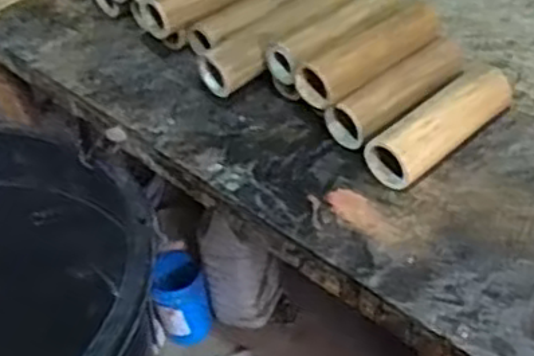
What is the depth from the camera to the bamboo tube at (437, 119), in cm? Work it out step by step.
Opposite edges: (373, 175), (508, 78)
Real size across the line of sight: about 17.7 cm
Size in pixels = sqrt((508 - 373)^2 + (175 - 78)^2) = 166 px
Focal length: about 840 px
Distance from the camera = focal length * real size / size in pixels = 840 * 17.7 / 166 = 89.6 cm
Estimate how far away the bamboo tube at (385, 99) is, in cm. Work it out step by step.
Opposite edges: (331, 135), (461, 51)
Real size across the line of sight: about 17.3 cm
Size in pixels = sqrt((461 - 331)^2 + (135 - 51)^2) = 155 px
Distance from the camera = focal length * real size / size in pixels = 840 * 17.3 / 155 = 93.8 cm
